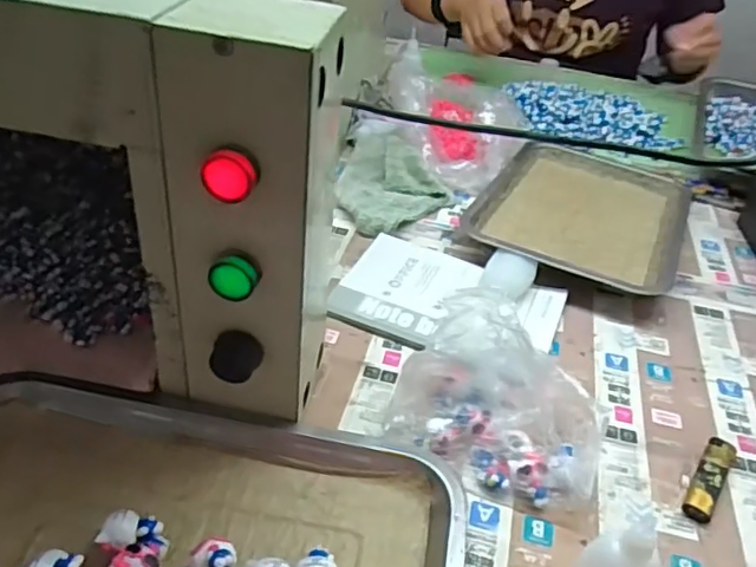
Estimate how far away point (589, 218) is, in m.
0.754
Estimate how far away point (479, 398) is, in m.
0.428
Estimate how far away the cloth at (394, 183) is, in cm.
77.3
